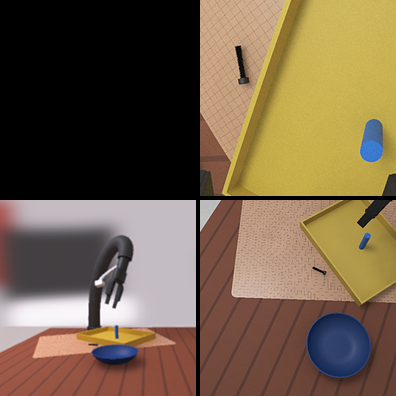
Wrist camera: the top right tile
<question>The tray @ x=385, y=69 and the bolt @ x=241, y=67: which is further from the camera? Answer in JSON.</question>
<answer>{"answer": "bolt"}</answer>
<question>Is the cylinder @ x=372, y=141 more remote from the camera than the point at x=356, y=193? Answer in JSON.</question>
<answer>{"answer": false}</answer>
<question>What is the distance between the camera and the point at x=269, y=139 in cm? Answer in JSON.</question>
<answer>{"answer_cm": 30}</answer>
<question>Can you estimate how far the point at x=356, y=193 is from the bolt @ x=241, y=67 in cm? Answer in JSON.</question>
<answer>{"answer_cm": 19}</answer>
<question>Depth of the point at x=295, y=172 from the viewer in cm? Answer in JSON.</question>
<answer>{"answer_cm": 30}</answer>
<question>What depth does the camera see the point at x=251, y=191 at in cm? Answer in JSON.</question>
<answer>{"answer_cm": 32}</answer>
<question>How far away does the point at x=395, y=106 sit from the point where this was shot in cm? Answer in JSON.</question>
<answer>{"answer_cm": 25}</answer>
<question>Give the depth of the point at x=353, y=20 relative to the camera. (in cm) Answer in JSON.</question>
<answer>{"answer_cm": 25}</answer>
